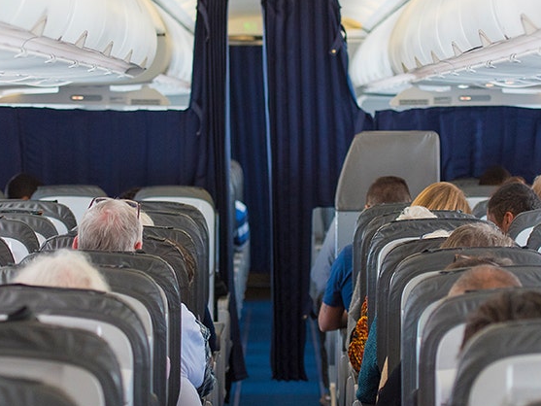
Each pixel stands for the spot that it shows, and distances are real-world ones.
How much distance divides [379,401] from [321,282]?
5.19 metres

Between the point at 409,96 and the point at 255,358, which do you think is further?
the point at 409,96

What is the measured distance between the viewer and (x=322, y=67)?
35.0 ft

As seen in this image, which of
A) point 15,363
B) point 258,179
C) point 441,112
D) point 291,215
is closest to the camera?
point 15,363

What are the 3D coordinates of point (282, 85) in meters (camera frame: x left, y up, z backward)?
(-0.10, 1.03, -10.63)

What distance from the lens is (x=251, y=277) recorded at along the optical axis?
16.2m

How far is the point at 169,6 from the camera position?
14284 millimetres

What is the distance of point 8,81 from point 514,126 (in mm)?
6468

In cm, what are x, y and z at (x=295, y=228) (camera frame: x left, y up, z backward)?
(-23, -23, -1081)

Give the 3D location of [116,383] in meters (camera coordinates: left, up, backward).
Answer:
(0.40, -0.47, -3.12)

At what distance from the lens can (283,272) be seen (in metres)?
10.7

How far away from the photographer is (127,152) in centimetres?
1361

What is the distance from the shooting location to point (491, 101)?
46.1 feet

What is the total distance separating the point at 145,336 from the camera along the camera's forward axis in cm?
376

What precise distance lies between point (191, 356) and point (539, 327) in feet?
9.35

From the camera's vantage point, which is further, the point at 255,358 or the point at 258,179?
the point at 258,179

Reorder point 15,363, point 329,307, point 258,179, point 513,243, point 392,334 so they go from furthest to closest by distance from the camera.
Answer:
point 258,179 → point 329,307 → point 513,243 → point 392,334 → point 15,363

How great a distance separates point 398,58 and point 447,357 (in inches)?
351

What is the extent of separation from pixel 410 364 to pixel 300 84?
659 cm

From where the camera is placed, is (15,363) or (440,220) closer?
(15,363)

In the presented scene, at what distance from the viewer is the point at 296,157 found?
10.7 metres

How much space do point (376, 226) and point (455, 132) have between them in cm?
688

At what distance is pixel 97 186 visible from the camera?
13.5m
